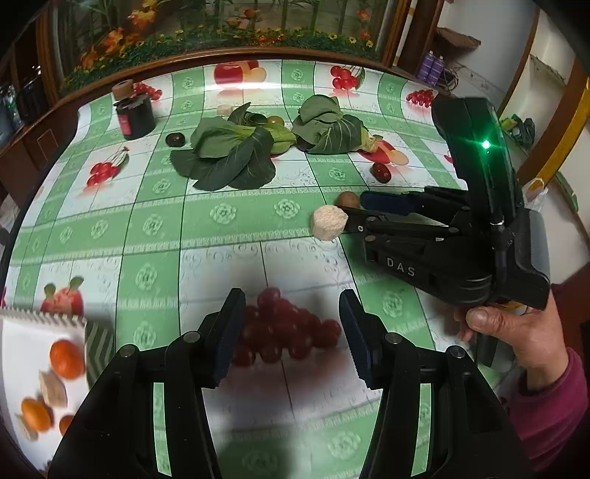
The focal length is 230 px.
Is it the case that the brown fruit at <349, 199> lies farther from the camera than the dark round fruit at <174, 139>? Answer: no
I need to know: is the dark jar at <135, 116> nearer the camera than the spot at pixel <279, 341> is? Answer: no
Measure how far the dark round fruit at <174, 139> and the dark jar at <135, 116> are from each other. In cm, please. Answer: 9 centimeters
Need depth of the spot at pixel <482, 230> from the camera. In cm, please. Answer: 9 centimeters
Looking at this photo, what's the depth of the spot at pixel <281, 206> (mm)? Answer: 209 millimeters
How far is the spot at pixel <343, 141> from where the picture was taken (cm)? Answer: 25 centimeters
